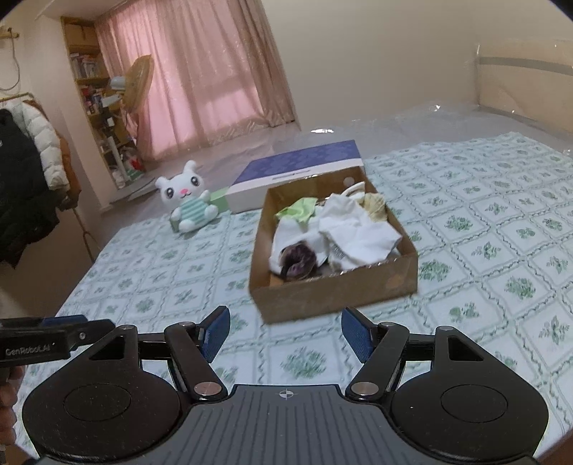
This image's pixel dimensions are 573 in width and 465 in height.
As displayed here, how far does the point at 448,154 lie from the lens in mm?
632

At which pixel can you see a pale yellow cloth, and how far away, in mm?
(376, 207), 411 mm

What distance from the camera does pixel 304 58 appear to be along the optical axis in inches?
45.72

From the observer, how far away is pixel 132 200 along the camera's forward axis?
1.535 metres

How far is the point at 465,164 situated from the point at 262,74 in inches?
69.23

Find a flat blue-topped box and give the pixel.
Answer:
(301, 165)

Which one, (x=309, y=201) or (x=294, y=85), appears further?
(x=294, y=85)

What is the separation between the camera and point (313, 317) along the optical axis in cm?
34.3

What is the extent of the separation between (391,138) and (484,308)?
809mm

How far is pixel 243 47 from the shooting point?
5.424 ft

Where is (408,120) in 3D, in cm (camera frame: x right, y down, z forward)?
(57.5, -59.8, 107.1)

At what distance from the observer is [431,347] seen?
8.5cm

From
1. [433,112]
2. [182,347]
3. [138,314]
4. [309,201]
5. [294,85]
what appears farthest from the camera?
[294,85]

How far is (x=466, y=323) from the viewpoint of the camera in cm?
25.0

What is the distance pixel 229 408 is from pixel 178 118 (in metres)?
2.393

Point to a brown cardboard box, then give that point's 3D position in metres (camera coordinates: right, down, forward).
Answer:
(333, 290), at (0.057, 0.052, 0.319)

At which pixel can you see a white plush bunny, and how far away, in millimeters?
(188, 200), 652 millimeters

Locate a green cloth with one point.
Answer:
(299, 211)

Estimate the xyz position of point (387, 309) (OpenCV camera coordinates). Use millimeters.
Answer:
(127, 78, 315)

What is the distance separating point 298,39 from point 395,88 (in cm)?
60.6

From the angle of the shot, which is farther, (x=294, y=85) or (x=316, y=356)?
(x=294, y=85)

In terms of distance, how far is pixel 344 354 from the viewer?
11.06 inches
